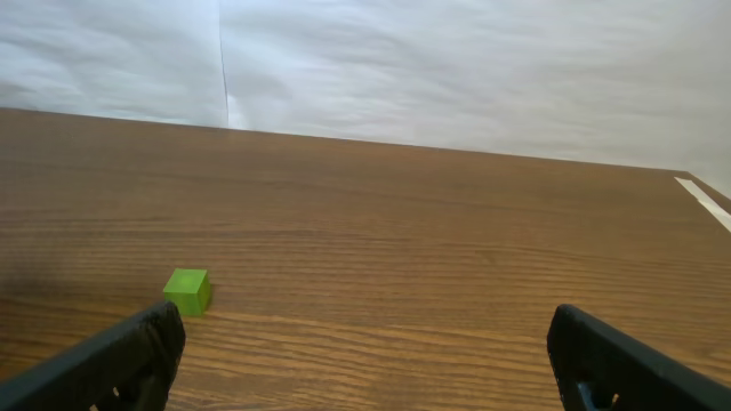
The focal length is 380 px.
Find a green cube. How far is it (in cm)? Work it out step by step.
Position in the image: (186, 291)
Edges: (186, 315), (188, 269)
Apparent size = sqrt((188 - 186)^2 + (315 - 269)^2) = 46 px
Real size: about 3.7 cm
Distance = focal length * real size / apparent size = 380 * 3.7 / 46 = 30.6 cm
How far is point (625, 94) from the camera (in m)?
0.589
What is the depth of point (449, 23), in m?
0.535
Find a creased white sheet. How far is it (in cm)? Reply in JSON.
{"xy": [107, 58], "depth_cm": 57.5}
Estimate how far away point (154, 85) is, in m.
0.596
